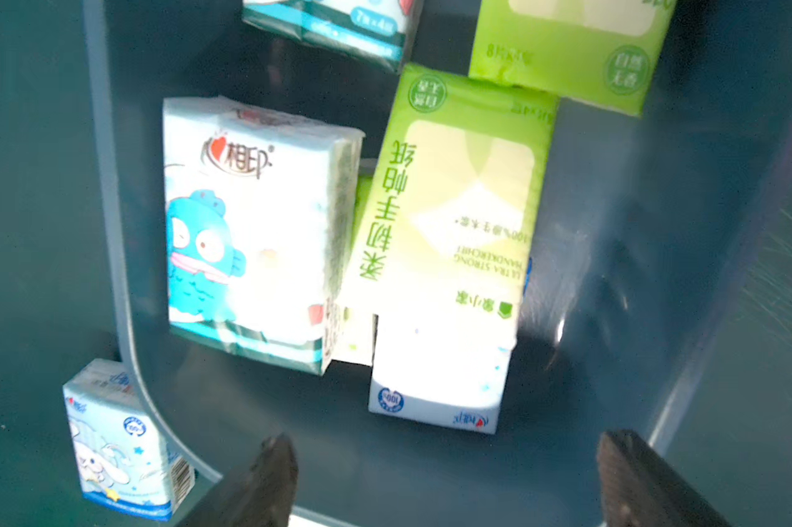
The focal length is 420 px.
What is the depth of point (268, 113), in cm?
12.7
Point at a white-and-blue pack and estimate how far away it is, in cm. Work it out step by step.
Location: (136, 476)
Opposite edges: (69, 380), (164, 520)
Apparent size = sqrt((164 - 69)^2 + (520 - 380)^2) = 169 px
True size: about 8.5 cm
Depth = focal length * true size / apparent size = 420 * 8.5 / 169 = 21.1 cm
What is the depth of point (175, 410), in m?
0.141
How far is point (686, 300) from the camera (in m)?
0.114
